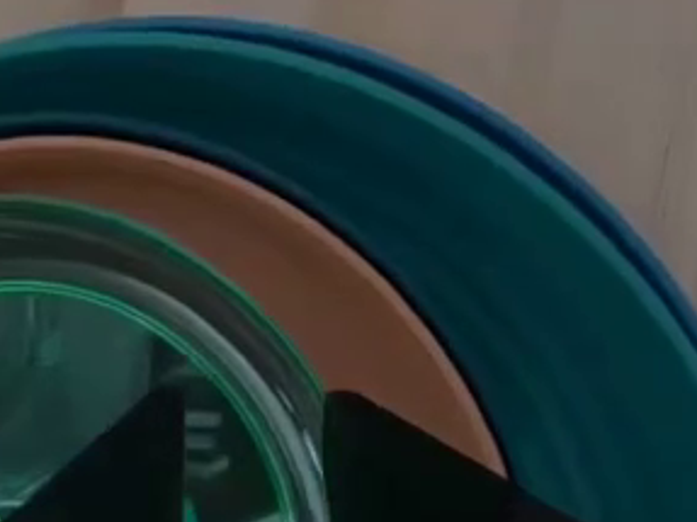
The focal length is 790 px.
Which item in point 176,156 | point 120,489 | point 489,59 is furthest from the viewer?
point 489,59

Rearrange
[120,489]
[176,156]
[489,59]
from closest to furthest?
[120,489] → [176,156] → [489,59]

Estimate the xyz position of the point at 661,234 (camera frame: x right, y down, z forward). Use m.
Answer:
(0.069, -0.006, 0.194)

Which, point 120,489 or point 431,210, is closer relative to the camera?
point 120,489

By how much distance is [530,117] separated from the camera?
19.4cm

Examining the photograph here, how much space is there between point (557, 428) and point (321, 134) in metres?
0.073

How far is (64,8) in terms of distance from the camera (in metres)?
0.190

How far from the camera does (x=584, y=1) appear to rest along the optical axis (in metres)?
0.194

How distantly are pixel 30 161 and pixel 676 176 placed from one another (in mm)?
142

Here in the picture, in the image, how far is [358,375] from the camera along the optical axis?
15.1cm

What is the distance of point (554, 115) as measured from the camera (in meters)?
0.194

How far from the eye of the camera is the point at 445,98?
0.155m

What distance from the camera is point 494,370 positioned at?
0.162 meters

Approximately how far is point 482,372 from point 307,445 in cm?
3.7

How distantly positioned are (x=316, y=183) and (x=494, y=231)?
34mm

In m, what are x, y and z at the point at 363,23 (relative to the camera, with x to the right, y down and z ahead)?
(0.003, -0.056, 0.192)

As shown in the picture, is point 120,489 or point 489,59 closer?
point 120,489

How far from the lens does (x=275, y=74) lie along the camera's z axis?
14.8cm

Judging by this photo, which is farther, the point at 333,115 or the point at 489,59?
the point at 489,59

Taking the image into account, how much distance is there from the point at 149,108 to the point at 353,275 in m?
0.052

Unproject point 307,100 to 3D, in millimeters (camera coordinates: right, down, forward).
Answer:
(-8, -30, 150)

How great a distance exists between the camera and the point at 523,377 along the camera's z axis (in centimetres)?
16.1
